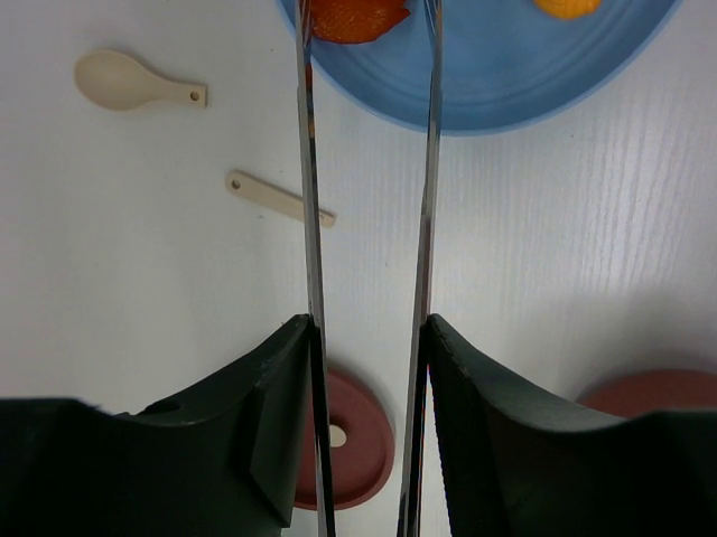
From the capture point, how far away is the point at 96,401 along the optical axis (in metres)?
0.38

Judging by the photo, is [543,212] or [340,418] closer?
[543,212]

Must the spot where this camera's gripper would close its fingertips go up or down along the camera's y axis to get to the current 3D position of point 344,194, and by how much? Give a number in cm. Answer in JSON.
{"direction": "up", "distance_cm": 6.6}

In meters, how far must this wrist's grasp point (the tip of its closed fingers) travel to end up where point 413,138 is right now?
0.14

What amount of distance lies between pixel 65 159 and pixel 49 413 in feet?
1.07

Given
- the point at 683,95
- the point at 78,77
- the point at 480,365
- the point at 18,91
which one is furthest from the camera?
the point at 18,91

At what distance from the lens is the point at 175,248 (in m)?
0.30

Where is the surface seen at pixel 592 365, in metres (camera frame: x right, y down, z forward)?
(0.150, 0.063, 0.285)

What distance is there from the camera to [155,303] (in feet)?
1.07

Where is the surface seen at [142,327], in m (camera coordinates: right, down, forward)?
(-0.171, 0.045, 0.336)

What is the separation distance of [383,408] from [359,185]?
0.17 meters

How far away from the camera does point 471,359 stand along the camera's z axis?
0.10 metres

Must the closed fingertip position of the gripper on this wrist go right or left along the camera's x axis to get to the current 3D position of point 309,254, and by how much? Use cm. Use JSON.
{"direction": "left", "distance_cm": 3.6}

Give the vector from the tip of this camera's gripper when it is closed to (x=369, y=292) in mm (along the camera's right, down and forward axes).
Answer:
(2, -4, 143)

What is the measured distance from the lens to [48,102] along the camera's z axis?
28.1cm

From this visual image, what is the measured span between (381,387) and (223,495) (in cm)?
26.2

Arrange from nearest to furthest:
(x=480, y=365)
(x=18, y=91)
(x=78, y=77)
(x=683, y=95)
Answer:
(x=480, y=365) < (x=683, y=95) < (x=78, y=77) < (x=18, y=91)

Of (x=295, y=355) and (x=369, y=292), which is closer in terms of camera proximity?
(x=295, y=355)

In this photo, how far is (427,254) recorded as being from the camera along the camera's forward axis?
0.909 feet

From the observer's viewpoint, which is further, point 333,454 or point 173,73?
point 333,454

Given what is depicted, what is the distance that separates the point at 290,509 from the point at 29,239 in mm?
322

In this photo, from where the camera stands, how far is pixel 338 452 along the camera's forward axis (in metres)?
0.34

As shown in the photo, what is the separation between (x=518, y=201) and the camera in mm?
255

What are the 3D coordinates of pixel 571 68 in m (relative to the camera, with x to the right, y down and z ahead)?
(0.103, -0.100, 0.215)

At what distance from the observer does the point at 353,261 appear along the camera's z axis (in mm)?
286

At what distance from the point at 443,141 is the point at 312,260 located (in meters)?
0.11

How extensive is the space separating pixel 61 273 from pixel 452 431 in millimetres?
341
